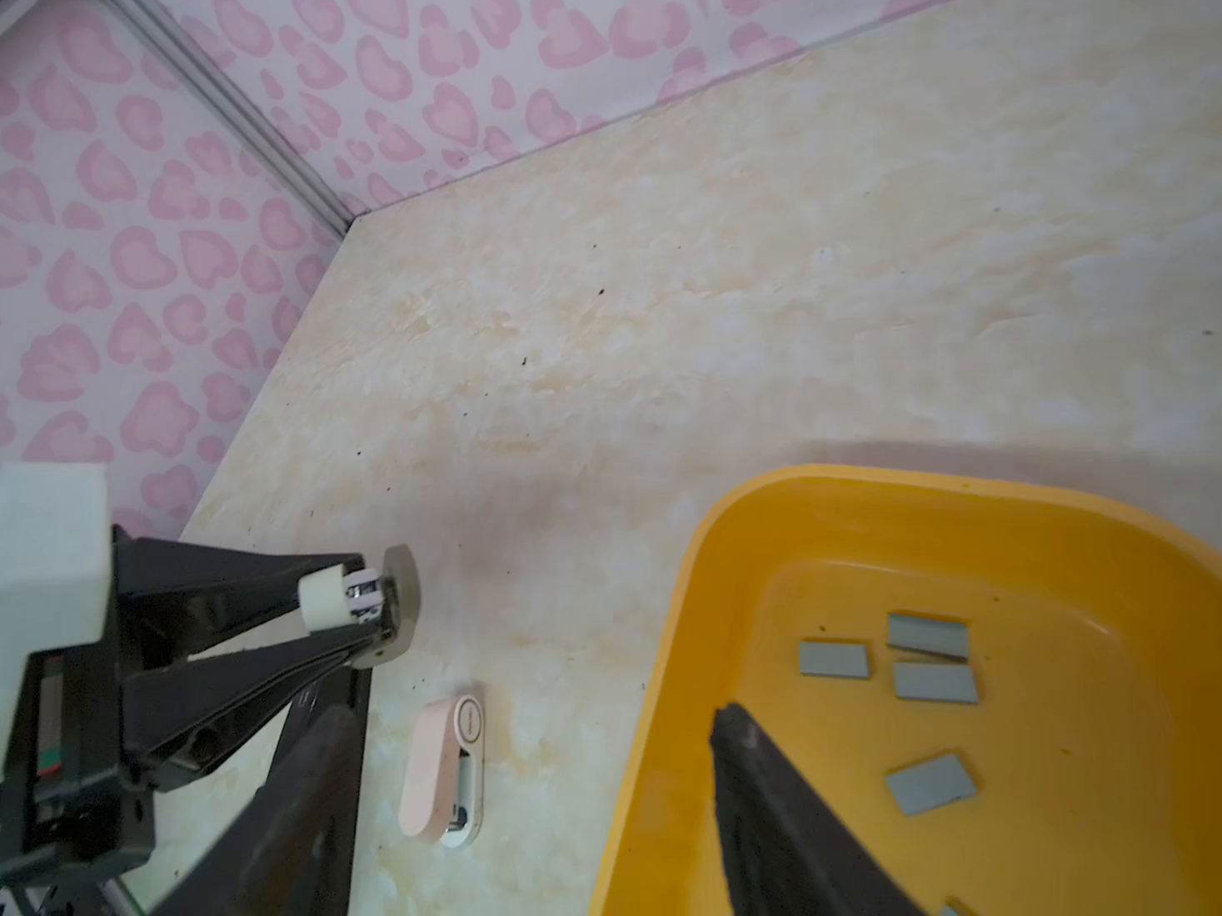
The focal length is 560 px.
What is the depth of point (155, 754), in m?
0.165
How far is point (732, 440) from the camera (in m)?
0.327
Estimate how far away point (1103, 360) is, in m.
0.248
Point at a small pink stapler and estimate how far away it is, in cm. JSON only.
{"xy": [441, 799], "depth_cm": 28.2}
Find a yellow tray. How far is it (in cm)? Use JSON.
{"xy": [1141, 744], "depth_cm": 18.7}
